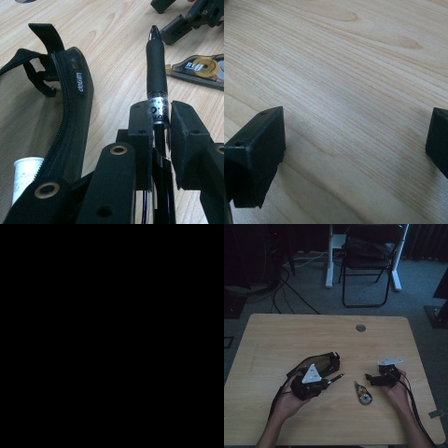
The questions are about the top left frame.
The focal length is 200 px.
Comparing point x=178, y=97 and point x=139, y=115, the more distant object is point x=178, y=97.
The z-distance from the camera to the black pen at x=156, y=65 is 116 mm.
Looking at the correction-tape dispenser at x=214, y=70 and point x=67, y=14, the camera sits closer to the correction-tape dispenser at x=214, y=70.
